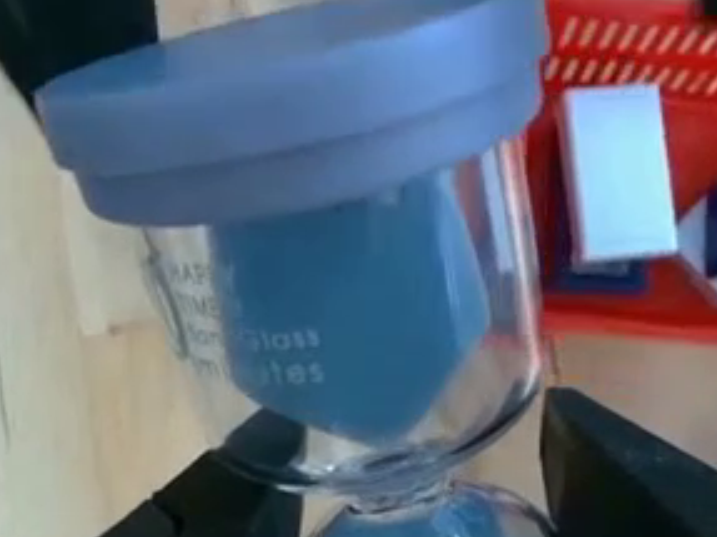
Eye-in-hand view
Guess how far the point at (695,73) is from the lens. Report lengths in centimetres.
30.6

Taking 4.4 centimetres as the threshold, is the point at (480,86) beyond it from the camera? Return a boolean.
true

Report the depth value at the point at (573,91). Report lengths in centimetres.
29.1

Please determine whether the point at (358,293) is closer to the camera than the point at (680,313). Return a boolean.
true

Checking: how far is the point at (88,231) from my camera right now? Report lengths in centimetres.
32.0

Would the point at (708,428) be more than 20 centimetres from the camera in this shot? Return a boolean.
true

